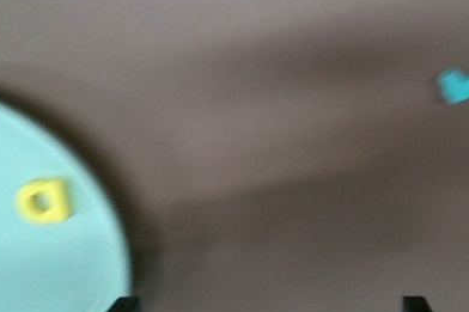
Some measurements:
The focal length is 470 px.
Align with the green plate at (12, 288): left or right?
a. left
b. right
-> a
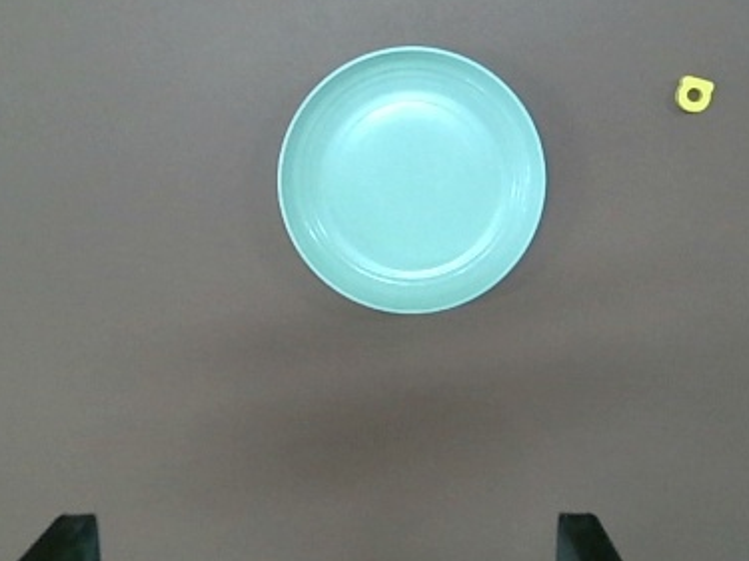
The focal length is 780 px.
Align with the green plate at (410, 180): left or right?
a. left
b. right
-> b
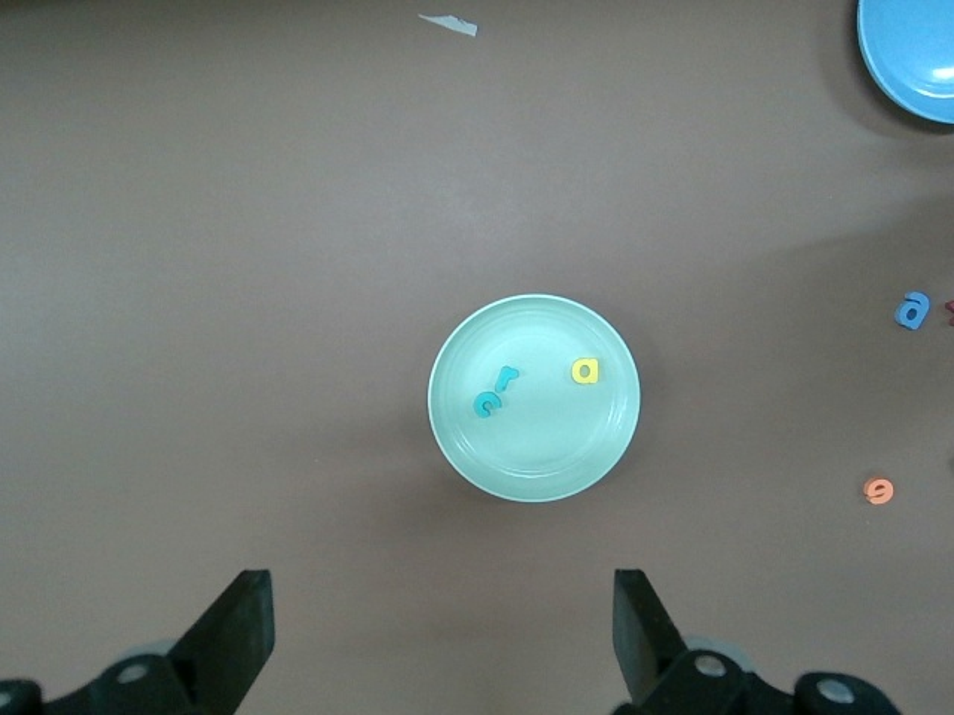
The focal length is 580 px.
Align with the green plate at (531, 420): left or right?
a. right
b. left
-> a
